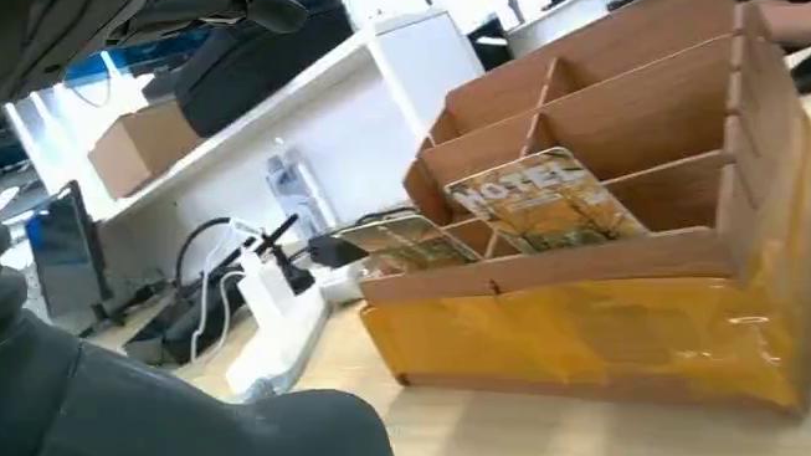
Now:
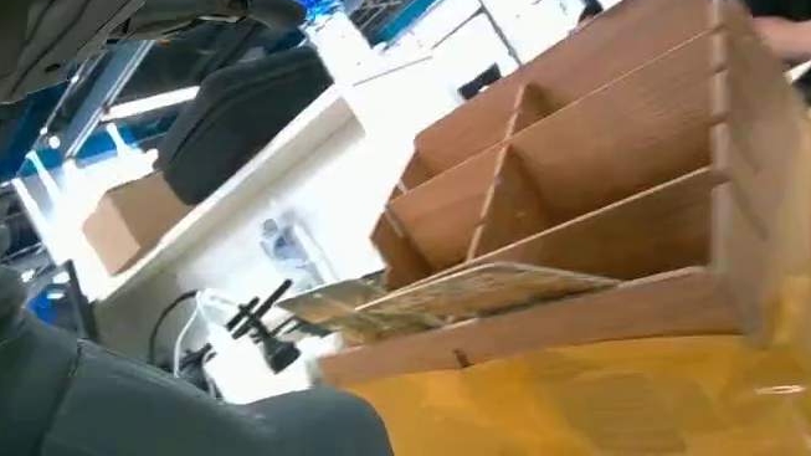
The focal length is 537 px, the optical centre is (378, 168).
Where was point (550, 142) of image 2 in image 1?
[580, 114]
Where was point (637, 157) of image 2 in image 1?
[653, 132]
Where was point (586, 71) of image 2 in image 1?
[614, 51]
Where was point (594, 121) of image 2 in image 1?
[620, 98]
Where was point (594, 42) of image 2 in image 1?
[624, 28]
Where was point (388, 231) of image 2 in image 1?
[418, 178]
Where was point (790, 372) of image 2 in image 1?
[760, 307]
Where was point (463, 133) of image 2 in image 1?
[494, 97]
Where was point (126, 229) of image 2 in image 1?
[137, 156]
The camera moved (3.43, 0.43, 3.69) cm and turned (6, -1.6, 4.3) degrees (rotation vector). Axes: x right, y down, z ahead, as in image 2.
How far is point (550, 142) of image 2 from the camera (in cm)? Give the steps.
Match in image 1: (580, 114)
Lens distortion: small
Corrected for the turn = (580, 114) rotated by (-6, 1.6, -4.3) degrees = (593, 154)
Disparity in x = 593 - 550 = 43 px
Pixels from centre = 593 - 378 = 215 px
Depth = (focal length * move right - pixels from centre * move ahead) / disparity = (537 * 3.43 - 215 * 3.69) / 43 = (1841.91 - 793.35) / 43 = 1048.56 / 43 = 24.4 cm
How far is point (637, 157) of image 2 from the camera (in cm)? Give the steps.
Match in image 1: (653, 132)
Lens distortion: small
Corrected for the turn = (653, 132) rotated by (-6, 1.6, -4.3) degrees = (670, 167)
Disparity in x = 670 - 637 = 33 px
Pixels from centre = 670 - 378 = 292 px
Depth = (focal length * move right - pixels from centre * move ahead) / disparity = (537 * 3.43 - 292 * 3.69) / 33 = (1841.91 - 1077.48) / 33 = 764.43 / 33 = 23.2 cm
